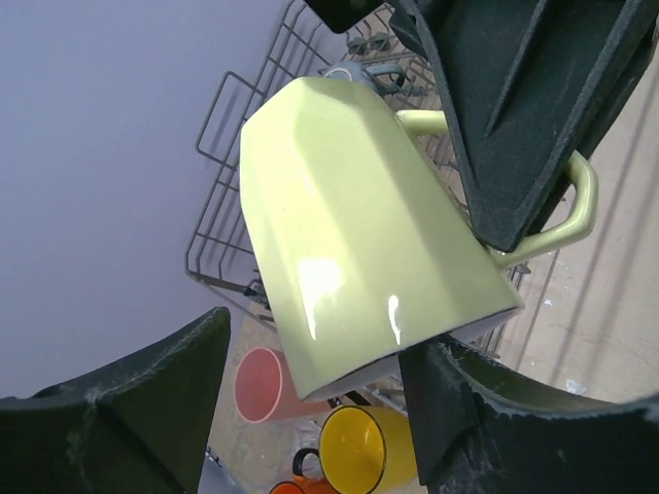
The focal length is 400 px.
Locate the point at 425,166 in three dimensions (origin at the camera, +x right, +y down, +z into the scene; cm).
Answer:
(3.0, -2.7, 13.0)

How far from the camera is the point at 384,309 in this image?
0.105 m

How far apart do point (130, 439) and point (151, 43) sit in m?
0.592

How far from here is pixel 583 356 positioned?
0.378 m

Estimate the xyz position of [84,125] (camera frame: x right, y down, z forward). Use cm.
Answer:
(-31.7, -15.9, 50.2)

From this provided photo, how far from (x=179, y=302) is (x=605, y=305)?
57.4 cm

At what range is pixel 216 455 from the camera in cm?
67.2

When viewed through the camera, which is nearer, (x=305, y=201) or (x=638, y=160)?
(x=305, y=201)

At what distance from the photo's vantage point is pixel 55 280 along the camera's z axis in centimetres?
51.9

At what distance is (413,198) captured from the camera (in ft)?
0.393

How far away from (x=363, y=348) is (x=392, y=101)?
0.565 metres

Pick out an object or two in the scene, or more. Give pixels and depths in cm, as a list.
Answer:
- yellow cup [355, 445]: 47.6 cm

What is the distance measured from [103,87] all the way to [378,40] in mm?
428

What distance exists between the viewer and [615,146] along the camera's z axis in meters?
0.413

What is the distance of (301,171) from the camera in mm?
128

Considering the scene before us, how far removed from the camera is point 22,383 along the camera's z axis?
52.1 centimetres

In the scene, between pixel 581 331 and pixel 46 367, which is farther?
pixel 46 367

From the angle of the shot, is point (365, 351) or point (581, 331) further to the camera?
point (581, 331)
